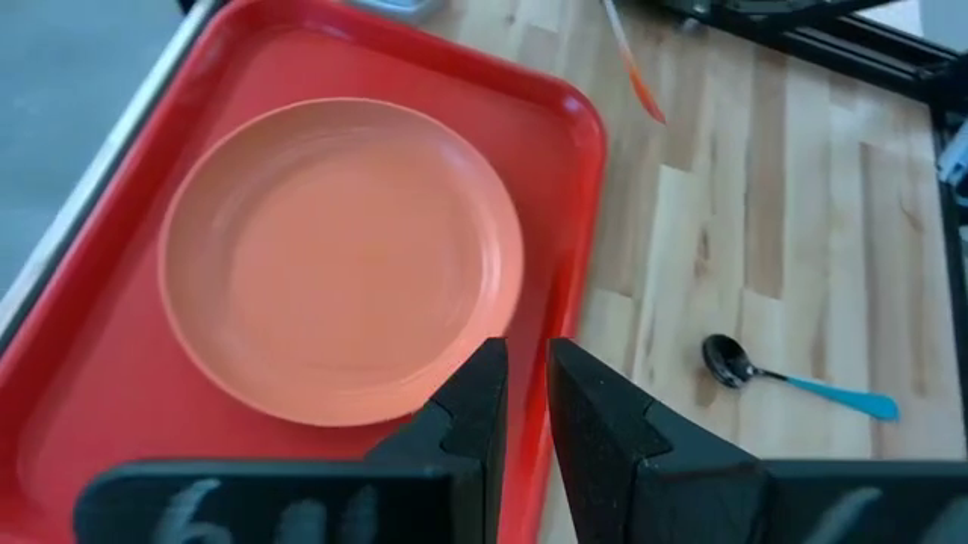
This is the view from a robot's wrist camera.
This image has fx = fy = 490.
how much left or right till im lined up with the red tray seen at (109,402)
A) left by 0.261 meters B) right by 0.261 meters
A)
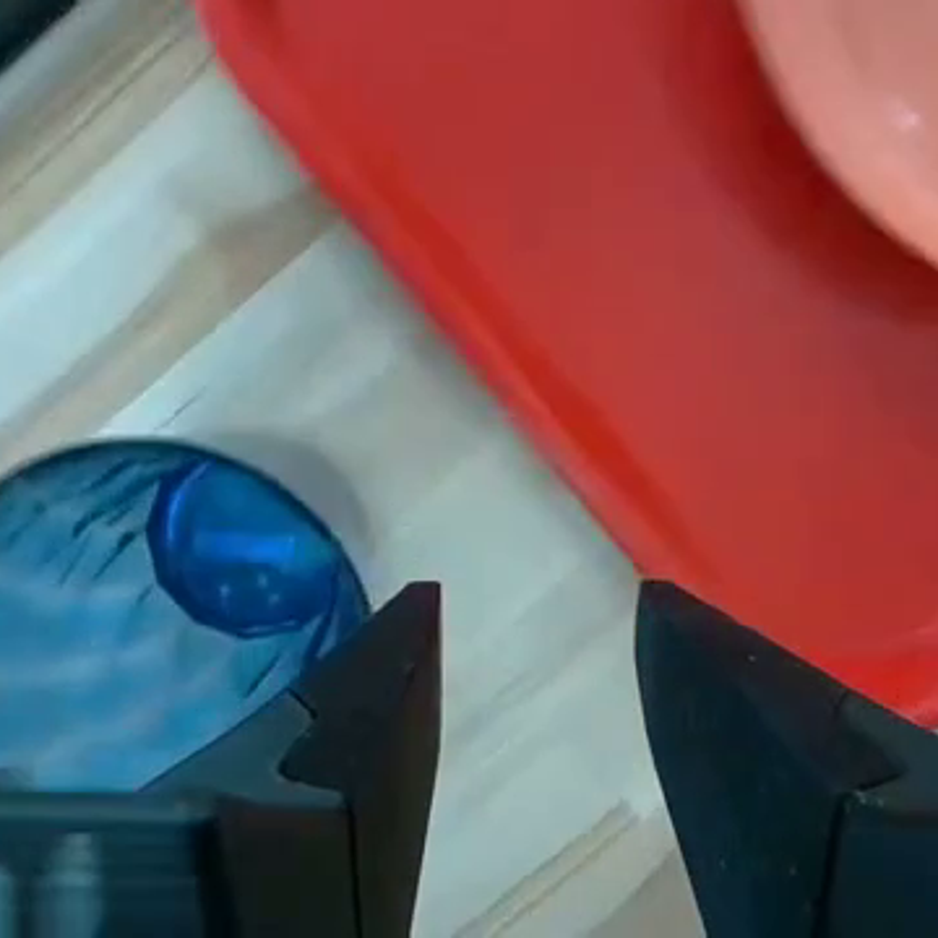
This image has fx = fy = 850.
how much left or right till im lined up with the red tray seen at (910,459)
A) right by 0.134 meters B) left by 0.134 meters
A)
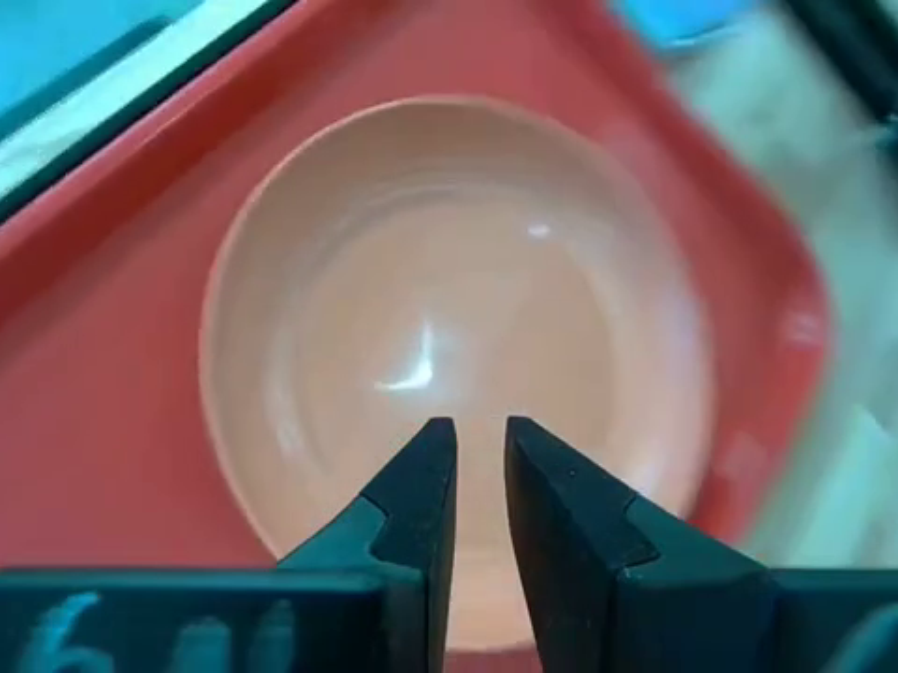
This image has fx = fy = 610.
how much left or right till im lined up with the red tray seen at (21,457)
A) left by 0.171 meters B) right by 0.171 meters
A)
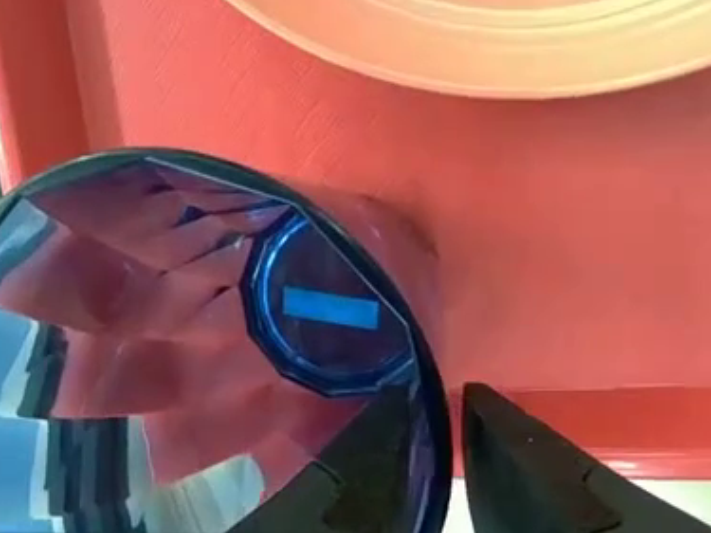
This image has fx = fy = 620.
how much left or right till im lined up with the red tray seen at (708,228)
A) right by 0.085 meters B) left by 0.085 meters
A)
